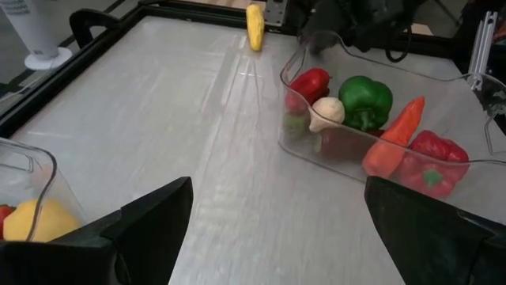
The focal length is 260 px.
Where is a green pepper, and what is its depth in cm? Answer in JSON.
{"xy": [366, 97], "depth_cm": 33.1}
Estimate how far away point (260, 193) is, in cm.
31.2
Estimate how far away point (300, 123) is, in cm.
31.6
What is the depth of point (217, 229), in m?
0.279
